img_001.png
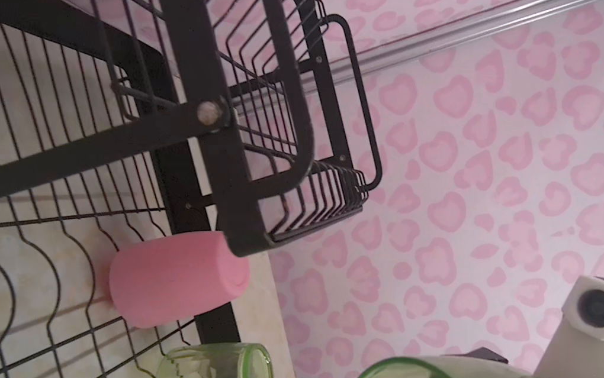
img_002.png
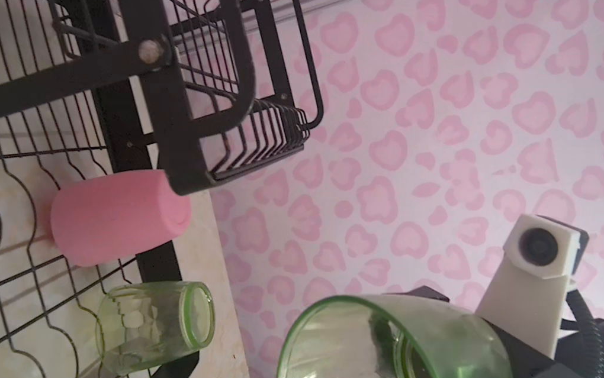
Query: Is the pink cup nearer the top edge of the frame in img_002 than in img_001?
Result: yes
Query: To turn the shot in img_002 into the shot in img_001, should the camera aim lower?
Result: no
